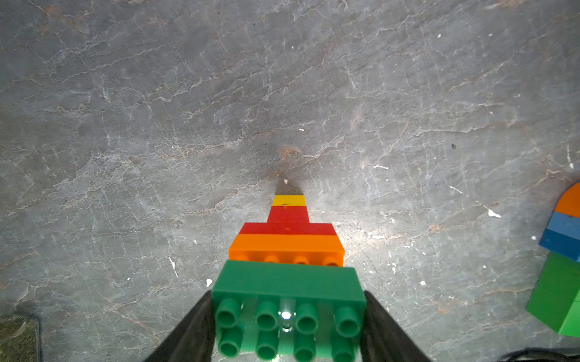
checking depth order, the spot at pixel (171, 297) or the green brick at (288, 282) nearer the camera? Use a full sentence.
=> Between the spot at pixel (171, 297) and the green brick at (288, 282), the one closer to the camera is the green brick at (288, 282).
Estimate the distance that separates the spot at pixel (507, 161) and the green brick at (288, 282). Use a full sentence.
=> Measured point to point, the spot at pixel (507, 161) and the green brick at (288, 282) are 10.4 in apart.
I'd like the distance from the camera to the spot at pixel (229, 124). Use a full sentence.
=> Measured from the camera, the spot at pixel (229, 124) is 8.1 in away.
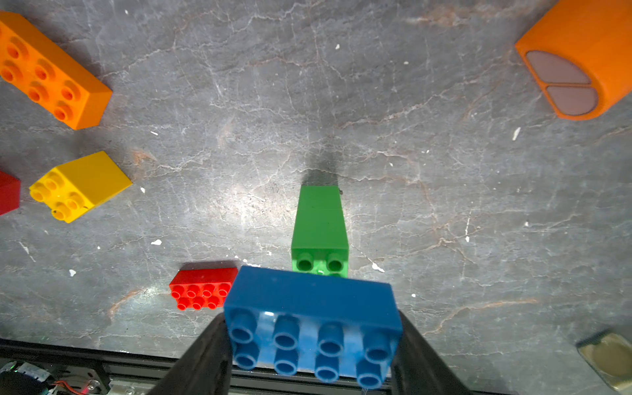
checking depth order, the blue eight-stud brick at (313, 308) or the spot at pixel (166, 192) nearer the camera? Use a full sentence.
=> Between the blue eight-stud brick at (313, 308) and the spot at pixel (166, 192), the one closer to the camera is the blue eight-stud brick at (313, 308).
Estimate the distance that separates the spot at pixel (166, 192) and the blue eight-stud brick at (313, 308). Use a full sentence.
=> Measured point to point, the spot at pixel (166, 192) and the blue eight-stud brick at (313, 308) are 7.0 in apart.
I'd like the distance from the camera to the spot at pixel (52, 304). Use a full sentence.
=> Measured from the camera, the spot at pixel (52, 304) is 10.4 in away.
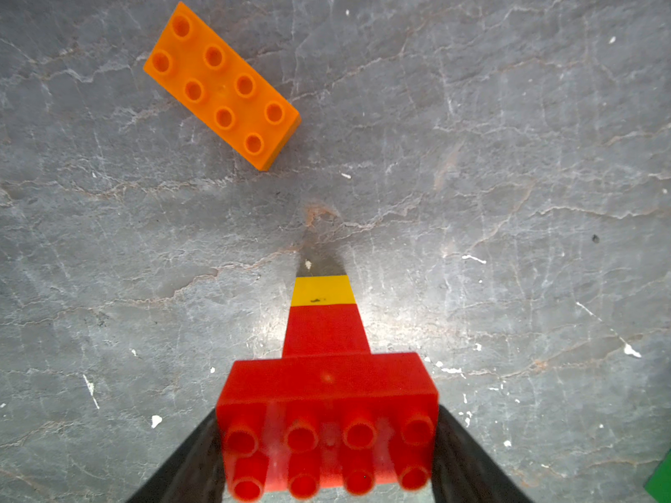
checking depth order, the wide red brick at (325, 382) or the orange brick at (221, 87) nearer the camera? Use a full sentence.
=> Between the wide red brick at (325, 382) and the orange brick at (221, 87), the one closer to the camera is the wide red brick.
Estimate the distance that separates the wide red brick at (325, 382) and the spot at pixel (37, 198). Use a full sentence.
=> Measured point to point, the wide red brick at (325, 382) and the spot at pixel (37, 198) are 7.2 in apart.
I'd like the distance from the camera to the spot at pixel (597, 129). Use a full sentence.
=> Measured from the camera, the spot at pixel (597, 129) is 6.2 in away.
